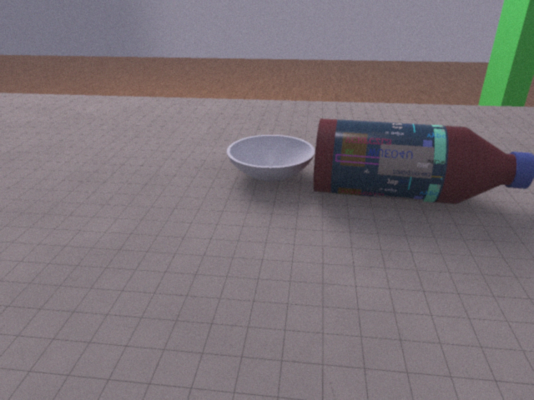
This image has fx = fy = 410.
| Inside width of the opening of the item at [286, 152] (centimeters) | 8 |
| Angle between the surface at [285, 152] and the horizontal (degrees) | 43 |
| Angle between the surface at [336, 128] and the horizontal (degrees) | 21 |
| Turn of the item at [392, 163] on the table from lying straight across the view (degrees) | 12 |
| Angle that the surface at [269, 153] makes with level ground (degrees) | 40 |
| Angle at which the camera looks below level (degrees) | 29 |
